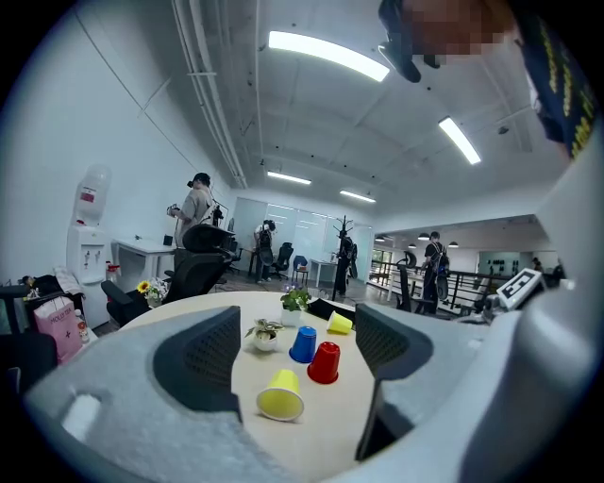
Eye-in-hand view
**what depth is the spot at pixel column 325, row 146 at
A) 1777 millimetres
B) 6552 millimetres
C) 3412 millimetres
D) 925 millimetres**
C)

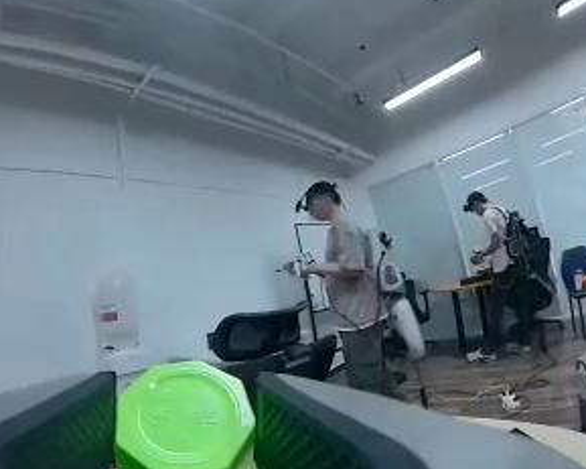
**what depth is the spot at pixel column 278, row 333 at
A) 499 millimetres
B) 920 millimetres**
B)

